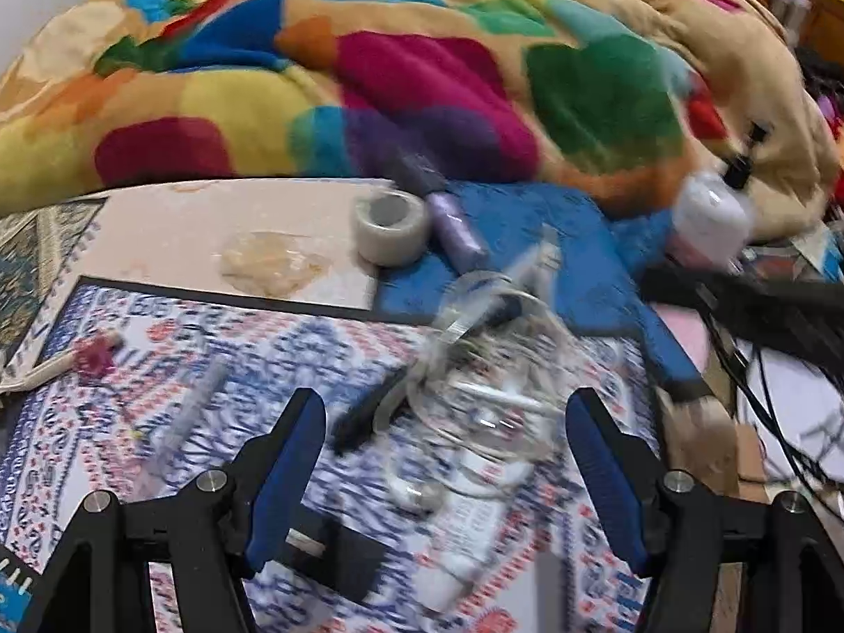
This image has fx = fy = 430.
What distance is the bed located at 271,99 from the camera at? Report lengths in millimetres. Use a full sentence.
In camera coordinates, the bed located at 271,99 has a depth of 300 millimetres.
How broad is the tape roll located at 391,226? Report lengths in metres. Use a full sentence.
The estimated width of the tape roll located at 391,226 is 0.039 metres.
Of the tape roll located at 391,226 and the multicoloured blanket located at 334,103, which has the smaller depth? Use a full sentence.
Weighing the tape roll located at 391,226 against the multicoloured blanket located at 334,103 for camera distance, the nearer is the tape roll.
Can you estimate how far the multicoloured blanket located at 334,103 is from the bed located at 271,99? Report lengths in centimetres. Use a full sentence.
The vector from the bed located at 271,99 to the multicoloured blanket located at 334,103 has a length of 5.4 centimetres.
